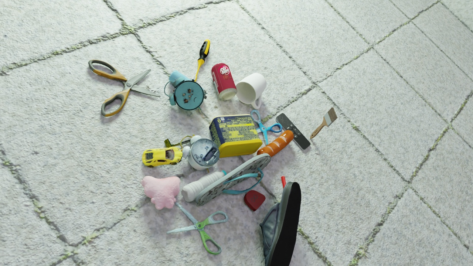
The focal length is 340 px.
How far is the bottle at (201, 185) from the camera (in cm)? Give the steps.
Edges: (183, 196), (226, 173)
Actual size ≈ 13.2 cm
Apparent size = √((226 - 183)² + (196 - 173)²) = 49 px
Depth = focal length · actual size / apparent size = 340 · 13.2 / 49 = 91.6 cm
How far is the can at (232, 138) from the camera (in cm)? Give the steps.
Edges: (212, 139), (261, 140)
Actual size ≈ 14.8 cm
Apparent size = √((261 - 212)² + (140 - 139)²) = 49 px
Depth = focal length · actual size / apparent size = 340 · 14.8 / 49 = 102.7 cm
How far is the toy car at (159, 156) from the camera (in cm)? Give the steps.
Edges: (141, 159), (182, 154)
Actual size ≈ 10.9 cm
Apparent size = √((182 - 141)² + (159 - 154)²) = 41 px
Depth = focal length · actual size / apparent size = 340 · 10.9 / 41 = 90.4 cm
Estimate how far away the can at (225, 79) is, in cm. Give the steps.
Edges: (217, 63), (229, 99)
Actual size ≈ 12.4 cm
Apparent size = √((229 - 217)² + (99 - 63)²) = 38 px
Depth = focal length · actual size / apparent size = 340 · 12.4 / 38 = 110.9 cm
